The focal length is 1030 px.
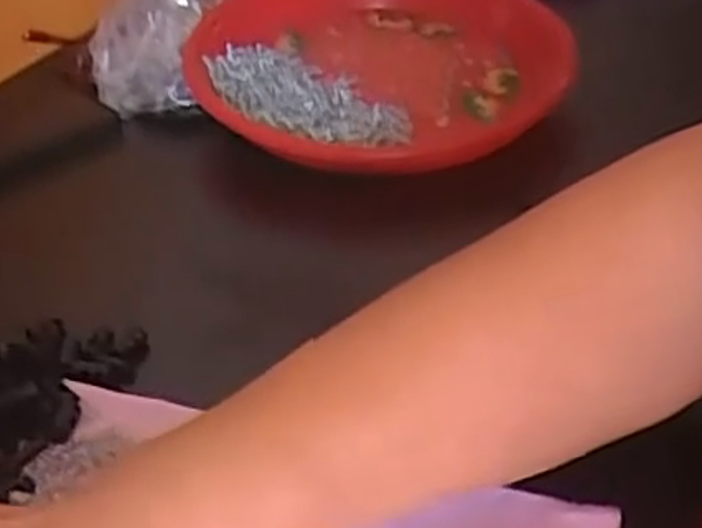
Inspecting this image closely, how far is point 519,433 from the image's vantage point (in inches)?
12.89

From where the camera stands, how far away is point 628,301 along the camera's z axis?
12.78 inches

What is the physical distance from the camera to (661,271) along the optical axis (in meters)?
0.33

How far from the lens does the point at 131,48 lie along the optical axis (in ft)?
2.17

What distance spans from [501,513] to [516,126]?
0.912 ft

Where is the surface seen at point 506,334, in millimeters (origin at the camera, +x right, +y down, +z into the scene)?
(48, 21, 317)

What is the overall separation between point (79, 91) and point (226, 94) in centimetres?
12.9

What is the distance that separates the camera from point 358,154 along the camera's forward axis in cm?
56.2

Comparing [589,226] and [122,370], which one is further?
[122,370]

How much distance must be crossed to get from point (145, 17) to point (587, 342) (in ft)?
1.45

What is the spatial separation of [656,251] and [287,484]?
0.14 m

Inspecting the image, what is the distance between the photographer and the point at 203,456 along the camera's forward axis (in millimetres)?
298

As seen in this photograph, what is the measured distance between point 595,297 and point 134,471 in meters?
0.15

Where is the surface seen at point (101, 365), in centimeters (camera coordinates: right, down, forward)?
(-10.6, 4.3, 44.9)

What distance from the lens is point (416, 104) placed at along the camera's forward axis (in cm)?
62.5

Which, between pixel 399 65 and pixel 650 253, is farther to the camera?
pixel 399 65

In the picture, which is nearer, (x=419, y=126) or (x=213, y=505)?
(x=213, y=505)

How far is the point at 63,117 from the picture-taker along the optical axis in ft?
2.27

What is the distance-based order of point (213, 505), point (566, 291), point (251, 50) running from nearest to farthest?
point (213, 505) → point (566, 291) → point (251, 50)

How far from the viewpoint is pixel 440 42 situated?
27.50 inches

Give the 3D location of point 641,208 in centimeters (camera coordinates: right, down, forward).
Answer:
(9.8, -1.8, 34.2)

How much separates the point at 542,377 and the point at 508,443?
24mm

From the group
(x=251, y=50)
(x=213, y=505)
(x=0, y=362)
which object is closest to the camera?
(x=213, y=505)
